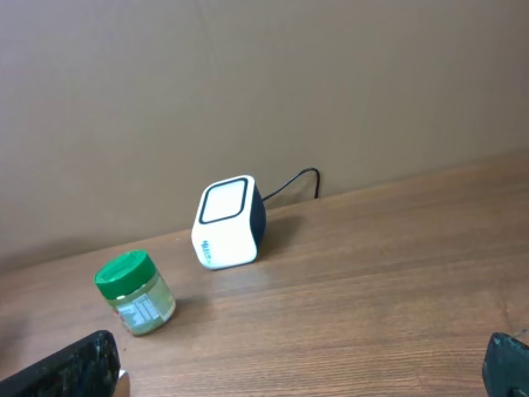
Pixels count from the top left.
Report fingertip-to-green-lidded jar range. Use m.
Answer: 0.390
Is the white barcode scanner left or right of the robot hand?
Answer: left
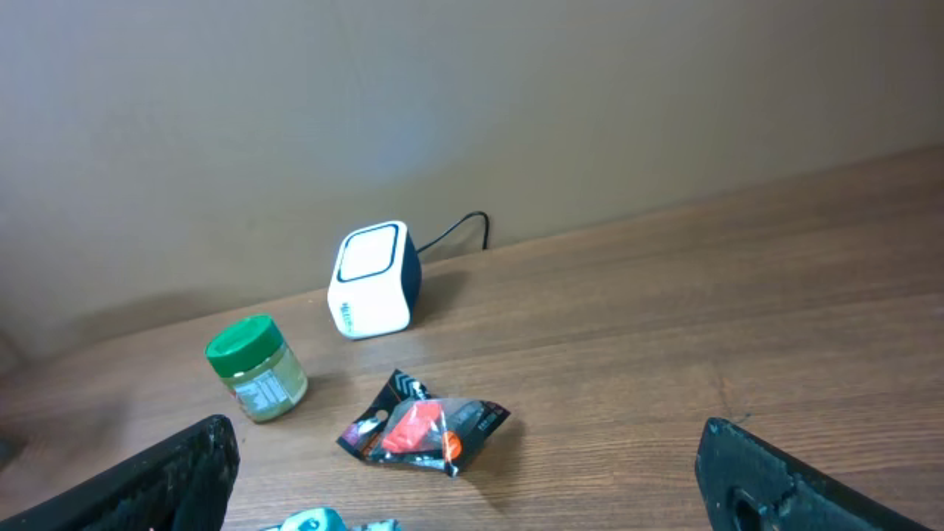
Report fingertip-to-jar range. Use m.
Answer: 0.389
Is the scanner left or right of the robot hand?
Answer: left
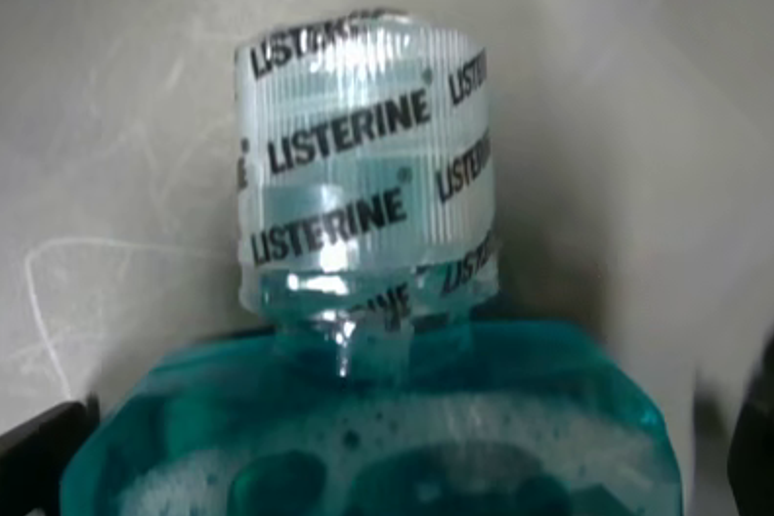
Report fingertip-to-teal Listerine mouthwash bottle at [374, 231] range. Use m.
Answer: 0.038
